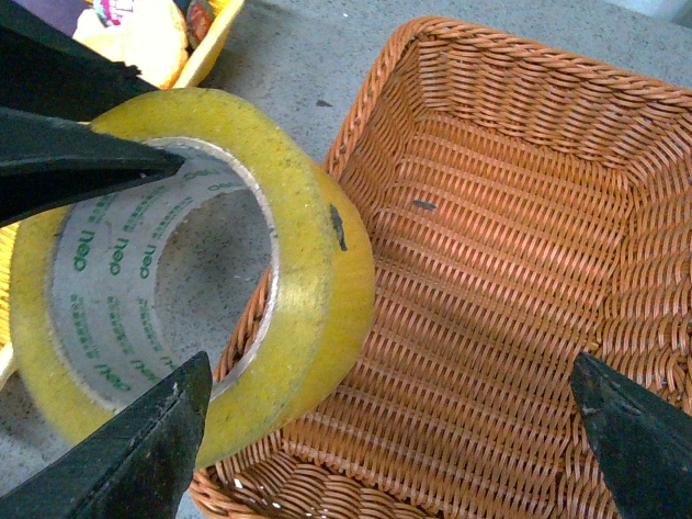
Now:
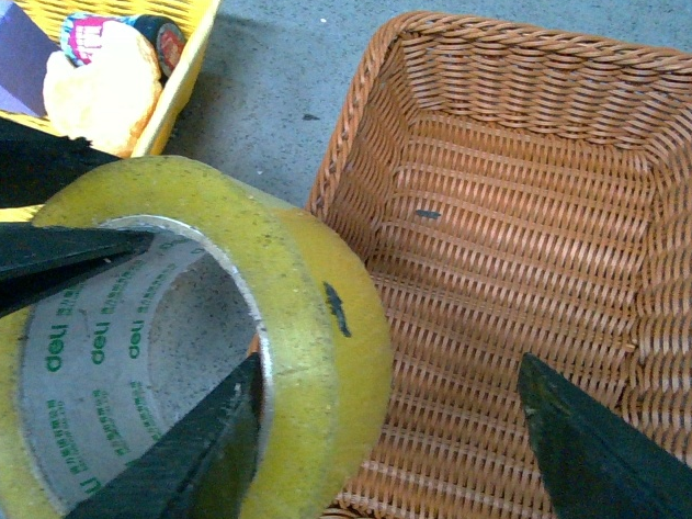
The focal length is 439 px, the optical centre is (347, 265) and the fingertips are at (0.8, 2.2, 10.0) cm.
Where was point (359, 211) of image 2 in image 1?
[361, 193]
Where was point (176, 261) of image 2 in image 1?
[193, 195]
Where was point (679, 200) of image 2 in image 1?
[652, 218]
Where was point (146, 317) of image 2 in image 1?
[158, 243]
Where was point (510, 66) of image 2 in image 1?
[514, 78]
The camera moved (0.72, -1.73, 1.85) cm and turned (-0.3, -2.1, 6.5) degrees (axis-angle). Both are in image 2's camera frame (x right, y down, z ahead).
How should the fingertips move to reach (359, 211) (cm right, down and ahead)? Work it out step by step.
Same point in image 1: (361, 193)
Lens distortion: small
Corrected for the turn = (361, 193) rotated by (0.3, 2.1, -6.5) degrees = (369, 188)
Disparity in y = 188 - 211 = -23 px
Pixels from centre = 188 - 265 = -77 px
Depth = (focal length * move down - pixels from centre * move ahead) / disparity = (439 * (-1.73) - (-77) * 1.85) / (-23) = (-759.47 - (-142.45)) / (-23) = -617.02 / (-23) = 26.8 cm
Right of the camera = (x - centre x) * depth / focal length = (359 - 347) * 26.8 / 439 = 0.7 cm
Down from the camera = (y - centre y) * depth / focal length = (211 - 265) * 26.8 / 439 = -3.3 cm
Offset = (right, down, depth) - fingertips = (0.7, -3.3, 26.8) - (0.8, 2.2, 10.0) = (-0.1, -5.5, 16.8) cm
Between the fingers? no
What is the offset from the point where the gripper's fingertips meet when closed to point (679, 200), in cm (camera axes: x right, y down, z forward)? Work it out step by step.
Same point in image 1: (652, 218)
Lens distortion: small
Corrected for the turn = (652, 218) rotated by (0.3, 2.1, -6.5) degrees = (669, 178)
Disparity in y = 178 - 200 = -22 px
Pixels from centre = 178 - 265 = -87 px
Depth = (focal length * move down - pixels from centre * move ahead) / disparity = (439 * (-1.73) - (-87) * 1.85) / (-22) = (-759.47 - (-160.95)) / (-22) = -598.52 / (-22) = 27.2 cm
Right of the camera: about 20.9 cm
Down from the camera: about -4.1 cm
Offset = (right, down, depth) - fingertips = (20.9, -4.1, 27.2) - (0.8, 2.2, 10.0) = (20.1, -6.3, 17.2) cm
Between the fingers? no
